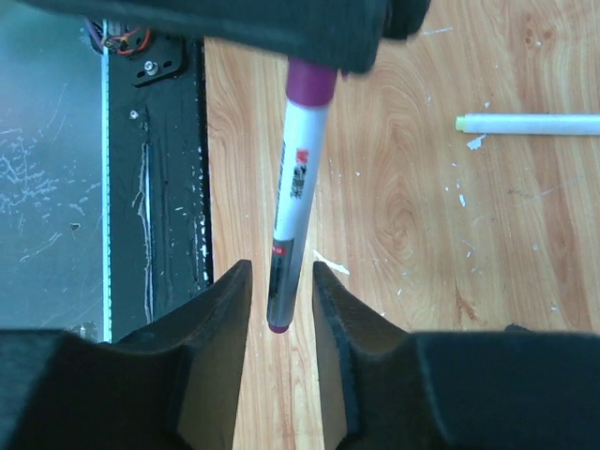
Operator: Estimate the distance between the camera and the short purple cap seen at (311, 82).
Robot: 77 mm
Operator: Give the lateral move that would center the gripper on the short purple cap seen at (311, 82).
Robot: Right 9 mm
